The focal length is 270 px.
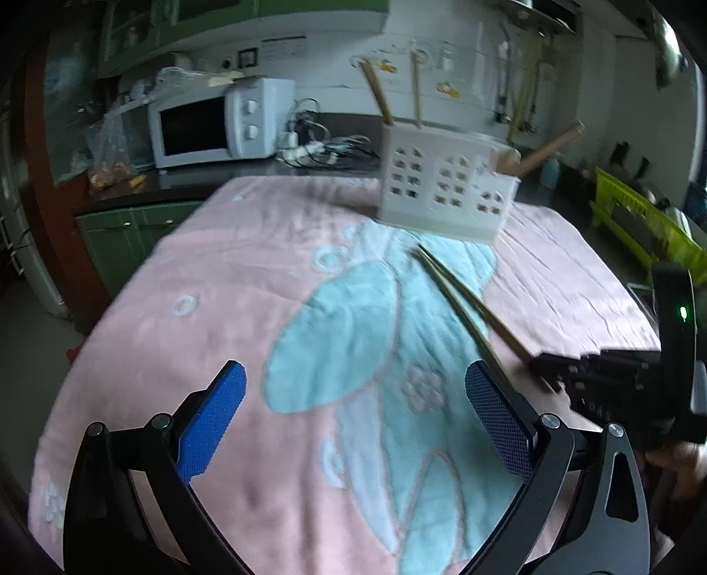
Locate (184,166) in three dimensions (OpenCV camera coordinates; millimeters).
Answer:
(-565, -394, 706)

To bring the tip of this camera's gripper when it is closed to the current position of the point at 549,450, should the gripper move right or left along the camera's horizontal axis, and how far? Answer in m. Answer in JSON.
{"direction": "right", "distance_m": 0.052}

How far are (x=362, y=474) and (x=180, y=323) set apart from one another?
7.90 inches

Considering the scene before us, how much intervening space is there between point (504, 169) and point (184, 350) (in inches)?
17.56

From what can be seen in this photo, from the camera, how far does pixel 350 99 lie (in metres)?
0.860

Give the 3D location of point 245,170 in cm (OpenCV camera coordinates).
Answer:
(-29.3, -30.3, 63.0)

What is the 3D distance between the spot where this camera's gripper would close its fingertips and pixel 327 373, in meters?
0.076

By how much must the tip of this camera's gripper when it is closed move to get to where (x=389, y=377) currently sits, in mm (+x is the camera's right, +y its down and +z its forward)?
(25, 34, 68)

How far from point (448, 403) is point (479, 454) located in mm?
47

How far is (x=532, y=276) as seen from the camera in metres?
0.311

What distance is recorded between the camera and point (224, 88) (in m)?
0.537

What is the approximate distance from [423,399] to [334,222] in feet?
0.885

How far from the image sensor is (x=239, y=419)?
15.8 cm

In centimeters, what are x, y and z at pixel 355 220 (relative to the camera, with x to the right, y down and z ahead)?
(0.0, -9.3, 38.4)

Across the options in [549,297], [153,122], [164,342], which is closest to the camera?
[164,342]

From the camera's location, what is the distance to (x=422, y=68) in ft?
2.495

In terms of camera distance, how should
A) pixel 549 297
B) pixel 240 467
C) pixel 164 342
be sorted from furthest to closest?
pixel 549 297 > pixel 164 342 > pixel 240 467

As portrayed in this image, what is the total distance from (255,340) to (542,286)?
341 mm

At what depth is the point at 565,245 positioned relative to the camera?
0.399 metres

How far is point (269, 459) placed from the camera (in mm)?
140

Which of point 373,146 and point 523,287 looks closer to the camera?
point 523,287

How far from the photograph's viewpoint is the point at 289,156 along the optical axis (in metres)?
0.693

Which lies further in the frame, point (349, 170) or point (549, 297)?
point (349, 170)

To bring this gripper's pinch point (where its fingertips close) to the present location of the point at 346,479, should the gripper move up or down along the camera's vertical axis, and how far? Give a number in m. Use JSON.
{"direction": "down", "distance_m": 0.084}

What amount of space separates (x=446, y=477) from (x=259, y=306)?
0.210 meters

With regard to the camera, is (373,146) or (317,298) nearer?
(317,298)

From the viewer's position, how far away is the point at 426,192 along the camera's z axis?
34.0 centimetres
